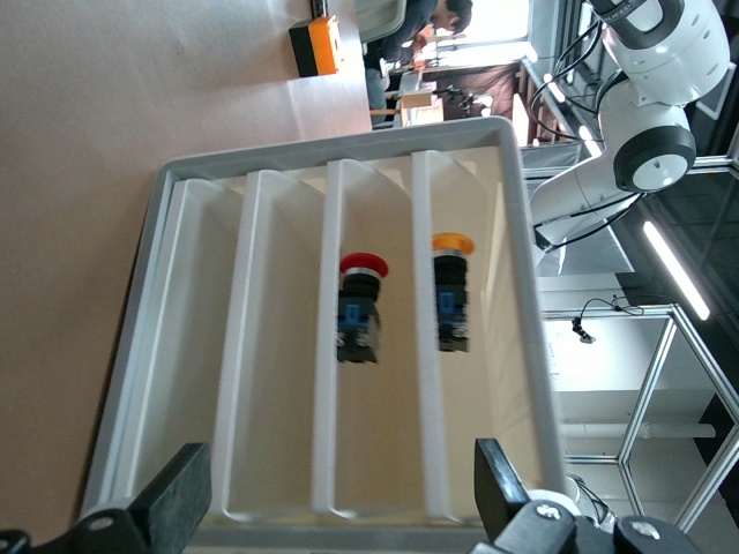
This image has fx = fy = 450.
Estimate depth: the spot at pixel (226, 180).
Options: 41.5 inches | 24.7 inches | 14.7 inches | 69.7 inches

14.7 inches

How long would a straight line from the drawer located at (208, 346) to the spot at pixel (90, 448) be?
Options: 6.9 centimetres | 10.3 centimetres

10.3 centimetres

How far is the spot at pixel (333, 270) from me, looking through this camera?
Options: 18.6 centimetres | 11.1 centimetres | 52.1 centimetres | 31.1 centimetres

31.1 centimetres

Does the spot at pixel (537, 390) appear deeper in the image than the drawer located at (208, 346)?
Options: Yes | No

No

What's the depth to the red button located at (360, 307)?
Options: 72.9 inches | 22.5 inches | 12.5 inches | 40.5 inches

12.5 inches

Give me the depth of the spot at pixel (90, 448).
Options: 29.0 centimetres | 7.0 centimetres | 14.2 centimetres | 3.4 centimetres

29.0 centimetres

